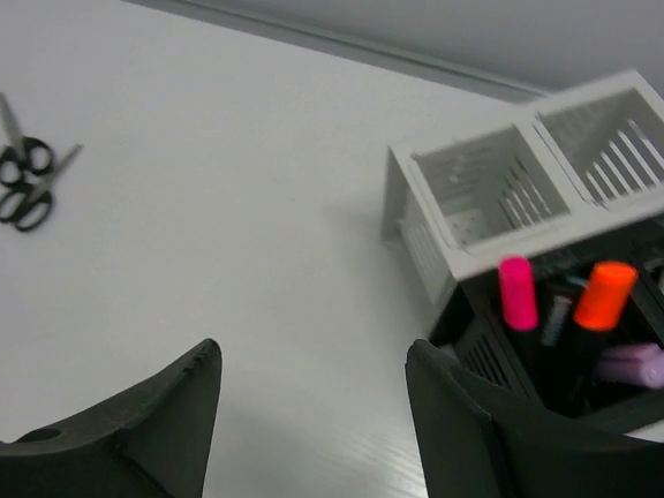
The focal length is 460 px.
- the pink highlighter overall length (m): 0.063
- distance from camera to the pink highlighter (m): 0.239
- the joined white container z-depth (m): 0.347
